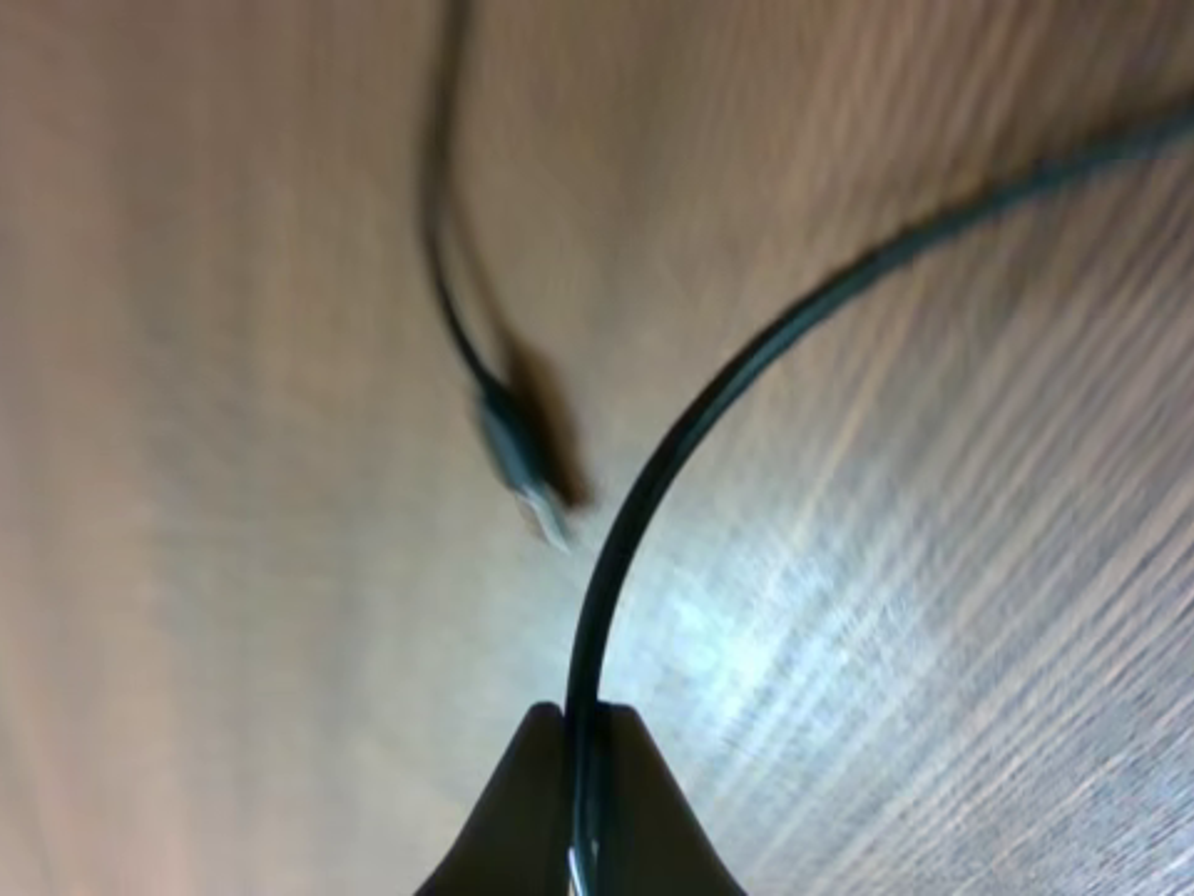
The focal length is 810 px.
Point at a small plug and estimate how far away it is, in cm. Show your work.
Location: (521, 451)
Opposite edges: (483, 393), (566, 535)
Apparent span = √((566 - 483)² + (535 - 393)²) = 164 px
Actual span ≈ 3.3 cm
Distance = focal length × actual span / apparent span = 810 × 3.3 / 164 = 16.3 cm
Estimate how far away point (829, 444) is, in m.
0.126
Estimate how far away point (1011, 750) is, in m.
0.130
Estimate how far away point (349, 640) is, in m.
0.232
